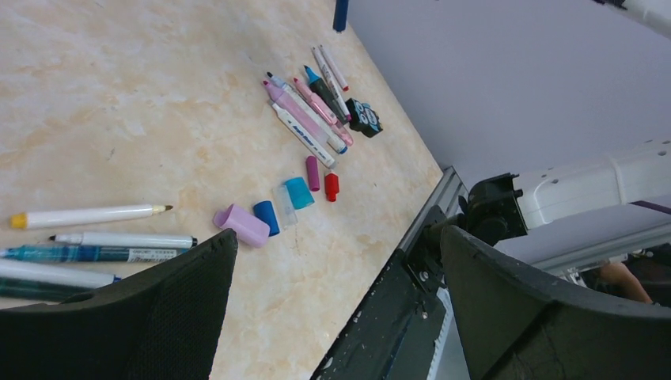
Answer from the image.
Q1. How far is the lilac cap at (236,219) beyond where the jaws currently end, along the gripper axis?
A: 0.078 meters B: 0.132 meters
A1. A

Q2. Euclidean distance, fingertips → the yellow cap at (20,219)?
A: 0.053 meters B: 0.097 meters C: 0.179 meters
A2. C

Q3. distance gripper fingertips→the white marker at (104,239)?
A: 0.033 meters B: 0.015 meters C: 0.072 meters D: 0.158 meters
A3. D

Q4. What side-to-side motion aligns the claw with the lilac cap at (236,219)?
A: left by 0.085 meters B: right by 0.085 meters
A4. A

